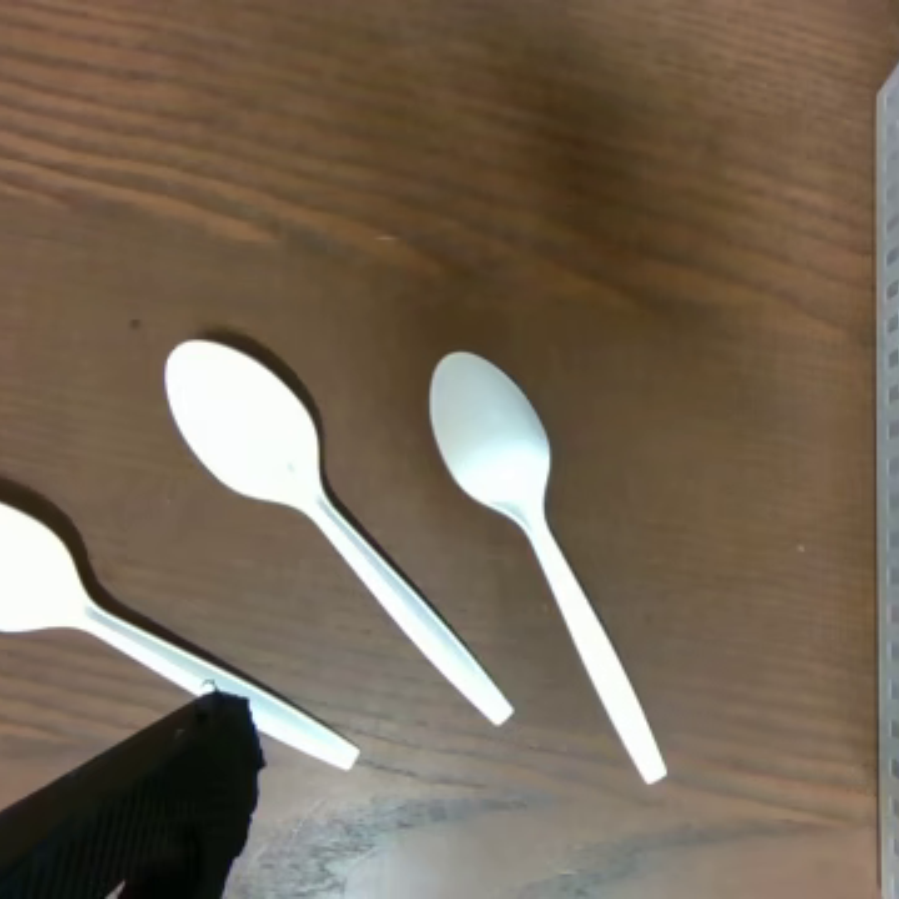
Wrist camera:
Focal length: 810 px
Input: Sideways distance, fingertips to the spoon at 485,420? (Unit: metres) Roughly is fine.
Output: Something like 0.03 metres left.
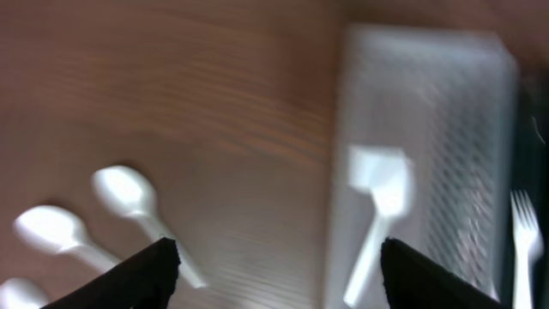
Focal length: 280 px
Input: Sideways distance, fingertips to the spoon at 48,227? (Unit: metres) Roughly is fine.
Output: Something like 0.26 metres left.
